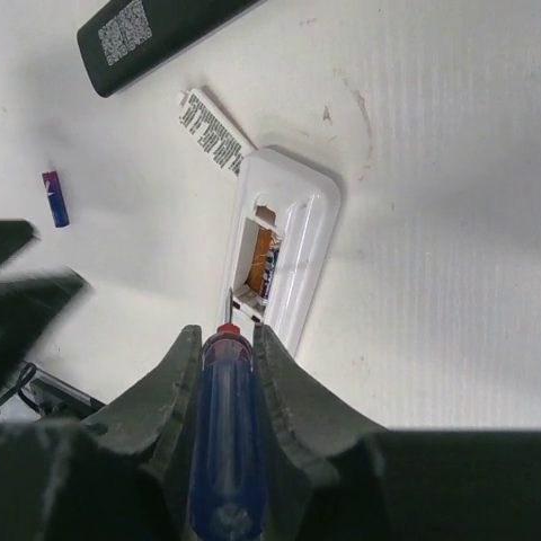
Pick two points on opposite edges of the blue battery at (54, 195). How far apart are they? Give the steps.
True size ≈ 4.3 cm
Edge pixels: (49, 172), (62, 227)
Size in the image = √((62 − 49)² + (227 − 172)²) = 57 px
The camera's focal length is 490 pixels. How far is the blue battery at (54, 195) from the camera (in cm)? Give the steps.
Depth = focal length × true size ÷ size in the image = 490 × 4.3 ÷ 57 = 37.0 cm
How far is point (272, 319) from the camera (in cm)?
23.7
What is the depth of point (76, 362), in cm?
48.0
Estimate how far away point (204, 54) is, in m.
0.234
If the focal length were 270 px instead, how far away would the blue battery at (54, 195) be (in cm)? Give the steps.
Depth = focal length × true size ÷ size in the image = 270 × 4.3 ÷ 57 = 20.4 cm
